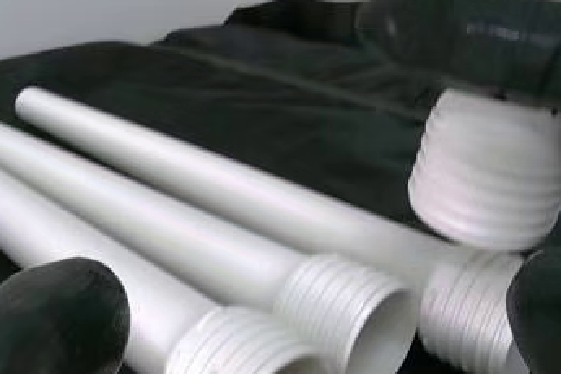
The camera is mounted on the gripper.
How far is the ribbed socket at column 343, row 304 from me, looking through this camera? Answer: 9.0 inches
Measure the width of the ribbed socket at column 343, row 304 from the image. Answer: 2.0 inches
